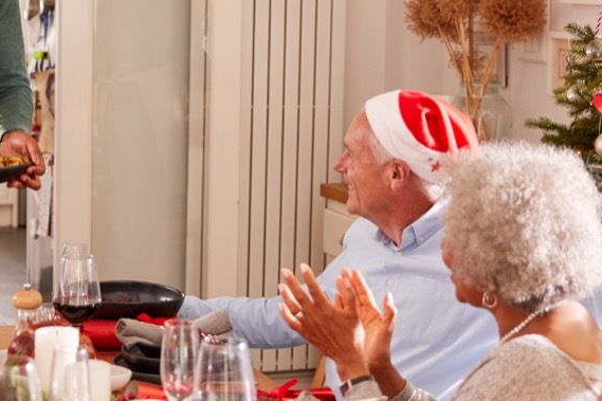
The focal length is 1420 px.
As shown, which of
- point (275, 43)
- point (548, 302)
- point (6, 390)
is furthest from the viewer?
point (275, 43)

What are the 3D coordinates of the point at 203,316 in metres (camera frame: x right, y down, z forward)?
(-0.20, 0.24, 2.96)

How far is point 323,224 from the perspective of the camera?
5.54 m

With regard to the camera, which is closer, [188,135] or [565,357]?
[565,357]

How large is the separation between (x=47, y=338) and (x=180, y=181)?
3.27 metres

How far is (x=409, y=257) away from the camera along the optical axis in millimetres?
2894

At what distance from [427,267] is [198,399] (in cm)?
100

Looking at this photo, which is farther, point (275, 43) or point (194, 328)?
point (275, 43)

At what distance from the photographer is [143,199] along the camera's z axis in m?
5.43

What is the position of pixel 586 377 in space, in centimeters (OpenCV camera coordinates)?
(41, 26, 211)

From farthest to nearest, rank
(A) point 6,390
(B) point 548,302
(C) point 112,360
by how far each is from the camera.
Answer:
(C) point 112,360, (B) point 548,302, (A) point 6,390

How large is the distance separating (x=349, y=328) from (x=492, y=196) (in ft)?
1.10

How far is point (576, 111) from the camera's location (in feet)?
12.8

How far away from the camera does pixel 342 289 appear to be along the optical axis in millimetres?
2364

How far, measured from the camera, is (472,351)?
281cm

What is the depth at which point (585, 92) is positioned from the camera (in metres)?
3.80

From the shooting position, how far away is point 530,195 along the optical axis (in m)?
2.22

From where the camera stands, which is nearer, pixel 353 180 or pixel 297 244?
pixel 353 180

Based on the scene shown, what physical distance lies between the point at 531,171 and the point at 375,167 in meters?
0.66

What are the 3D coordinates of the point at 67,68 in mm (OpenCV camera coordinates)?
(-864, -488, 5192)

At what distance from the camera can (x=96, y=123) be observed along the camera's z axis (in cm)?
528

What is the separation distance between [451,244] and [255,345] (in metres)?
0.86

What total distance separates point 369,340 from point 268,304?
0.68 meters
